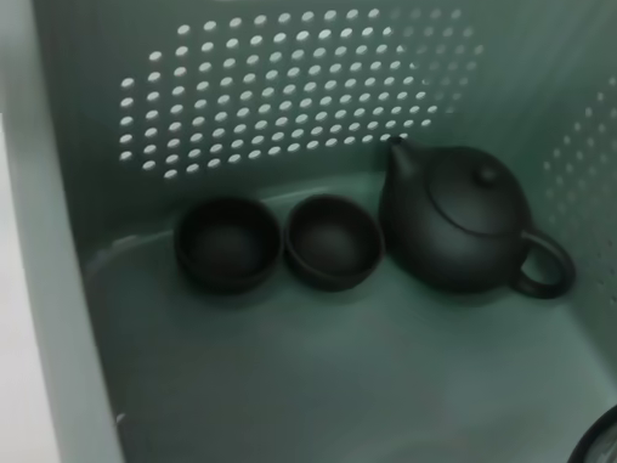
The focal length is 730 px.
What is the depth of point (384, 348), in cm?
34.8
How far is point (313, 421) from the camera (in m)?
0.32
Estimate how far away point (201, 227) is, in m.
0.34
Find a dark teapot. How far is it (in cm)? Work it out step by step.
Pixel: (468, 224)
Edges: (470, 291), (489, 155)
Span in pixels = sqrt((489 - 470)^2 + (291 - 155)^2) = 137 px
Actual span: about 7.0 cm
Distance from the camera = focal length * actual span / span in pixels = 730 * 7.0 / 137 = 37.3 cm
